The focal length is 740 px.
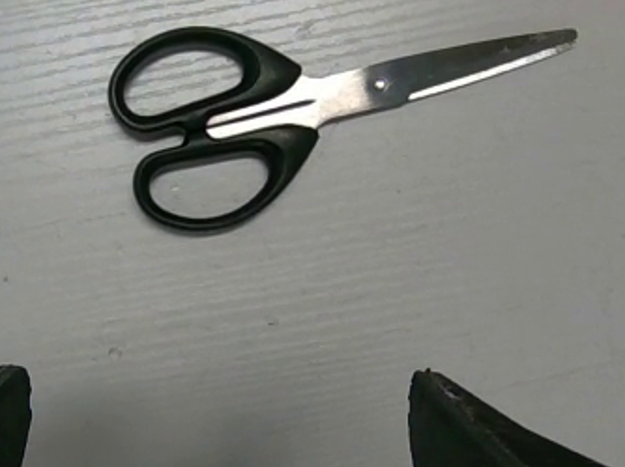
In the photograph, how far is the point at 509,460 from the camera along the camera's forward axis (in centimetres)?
9.6

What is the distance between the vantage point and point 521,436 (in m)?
0.105

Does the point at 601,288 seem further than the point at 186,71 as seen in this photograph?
Yes

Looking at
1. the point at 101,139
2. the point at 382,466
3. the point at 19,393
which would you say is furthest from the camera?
the point at 382,466

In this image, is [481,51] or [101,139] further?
[481,51]

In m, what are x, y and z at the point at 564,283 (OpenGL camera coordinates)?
(0.088, -0.018, -0.268)

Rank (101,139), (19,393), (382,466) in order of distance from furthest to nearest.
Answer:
1. (382,466)
2. (101,139)
3. (19,393)

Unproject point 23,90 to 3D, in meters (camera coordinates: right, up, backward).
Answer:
(-0.092, 0.046, -0.232)

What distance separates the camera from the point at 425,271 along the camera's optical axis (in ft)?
0.847

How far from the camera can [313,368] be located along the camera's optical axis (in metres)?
0.252

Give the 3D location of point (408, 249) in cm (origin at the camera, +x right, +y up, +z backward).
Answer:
(3.3, -0.6, -25.7)

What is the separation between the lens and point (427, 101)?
0.256 meters

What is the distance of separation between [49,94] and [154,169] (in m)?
0.041

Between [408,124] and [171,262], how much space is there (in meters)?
0.092

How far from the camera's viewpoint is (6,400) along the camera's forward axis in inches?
5.11

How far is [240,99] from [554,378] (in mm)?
148

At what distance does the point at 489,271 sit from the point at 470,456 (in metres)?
0.160

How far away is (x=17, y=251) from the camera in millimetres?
232

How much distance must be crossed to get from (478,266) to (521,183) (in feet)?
0.104

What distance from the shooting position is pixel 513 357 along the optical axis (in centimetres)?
26.5

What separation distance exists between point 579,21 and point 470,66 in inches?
1.63

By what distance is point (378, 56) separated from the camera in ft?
0.830
